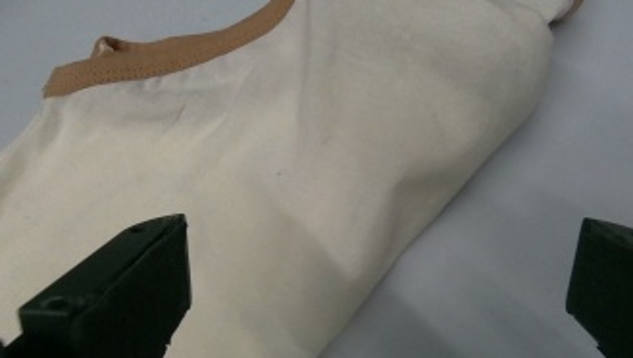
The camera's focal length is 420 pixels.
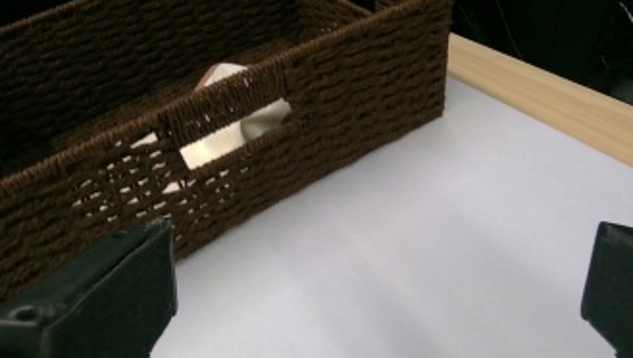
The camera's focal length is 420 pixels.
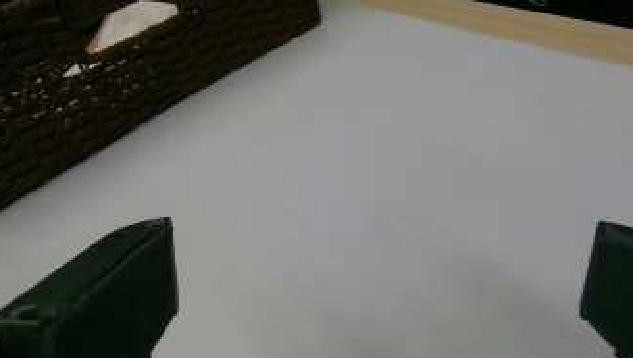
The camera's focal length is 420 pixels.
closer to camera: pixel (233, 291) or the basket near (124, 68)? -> Pixel (233, 291).
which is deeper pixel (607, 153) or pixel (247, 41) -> Pixel (247, 41) is the more distant one.
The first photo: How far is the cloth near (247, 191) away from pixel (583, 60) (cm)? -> Roughly 12.9 cm in a straight line.
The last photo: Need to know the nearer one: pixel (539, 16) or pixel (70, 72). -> Pixel (70, 72) sits closer.
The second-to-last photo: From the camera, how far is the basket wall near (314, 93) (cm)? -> The camera is 30.0 cm from the basket wall near (314, 93).
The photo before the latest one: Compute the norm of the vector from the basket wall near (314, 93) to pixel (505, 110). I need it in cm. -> Roughly 19.0 cm.
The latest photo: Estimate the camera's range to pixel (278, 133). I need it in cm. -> 33.6 cm from the camera.
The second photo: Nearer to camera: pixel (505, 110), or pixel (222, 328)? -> Closer: pixel (222, 328)
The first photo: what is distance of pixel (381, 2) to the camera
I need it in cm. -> It's roughly 13.8 cm from the lens.
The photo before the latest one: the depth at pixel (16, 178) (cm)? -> Its depth is about 23.0 cm.
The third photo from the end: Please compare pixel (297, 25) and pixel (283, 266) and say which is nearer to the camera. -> Pixel (283, 266) sits closer.
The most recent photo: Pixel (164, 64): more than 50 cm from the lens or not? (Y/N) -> N
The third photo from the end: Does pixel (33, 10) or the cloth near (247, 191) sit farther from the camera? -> Probably pixel (33, 10).
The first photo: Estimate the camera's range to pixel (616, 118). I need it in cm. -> It's about 13.6 cm away.
